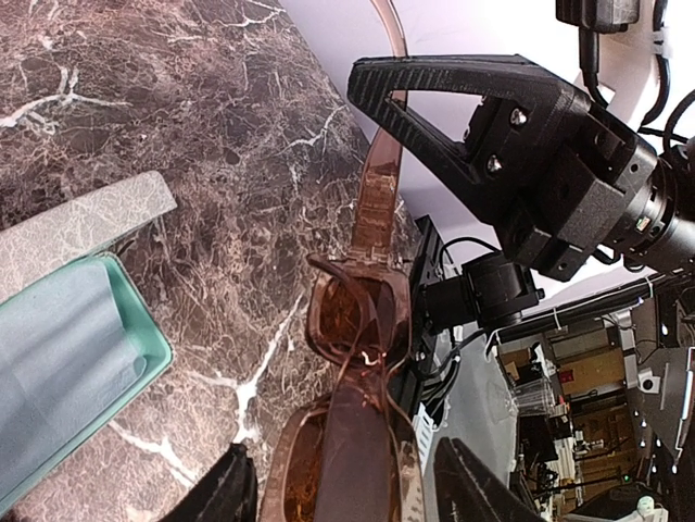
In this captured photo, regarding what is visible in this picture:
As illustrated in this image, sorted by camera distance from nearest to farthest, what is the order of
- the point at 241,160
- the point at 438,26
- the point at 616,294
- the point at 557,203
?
the point at 557,203 < the point at 241,160 < the point at 438,26 < the point at 616,294

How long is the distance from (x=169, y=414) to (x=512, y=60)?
23.6 cm

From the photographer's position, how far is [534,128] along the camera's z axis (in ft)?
0.378

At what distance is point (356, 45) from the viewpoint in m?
0.502

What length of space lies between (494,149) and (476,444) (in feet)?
1.723

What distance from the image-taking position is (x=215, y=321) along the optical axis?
8.77 inches

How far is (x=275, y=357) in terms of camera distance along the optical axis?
25.4 centimetres

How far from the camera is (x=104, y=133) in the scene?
189mm

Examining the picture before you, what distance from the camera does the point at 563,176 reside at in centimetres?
11.3

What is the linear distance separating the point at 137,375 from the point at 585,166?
20.8 cm

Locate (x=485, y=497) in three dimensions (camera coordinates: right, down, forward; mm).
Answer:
(30, 47, 61)

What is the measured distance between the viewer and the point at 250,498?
0.276 ft

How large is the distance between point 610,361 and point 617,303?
4.182 meters

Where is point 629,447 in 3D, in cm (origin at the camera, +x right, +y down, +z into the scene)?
(336.4, 213.4, 301.8)

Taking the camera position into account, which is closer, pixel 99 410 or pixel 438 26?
pixel 99 410

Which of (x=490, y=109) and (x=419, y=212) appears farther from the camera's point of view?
(x=419, y=212)

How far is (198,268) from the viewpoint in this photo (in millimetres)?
224

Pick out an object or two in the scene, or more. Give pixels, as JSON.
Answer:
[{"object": "sunglasses", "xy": [354, 327]}]
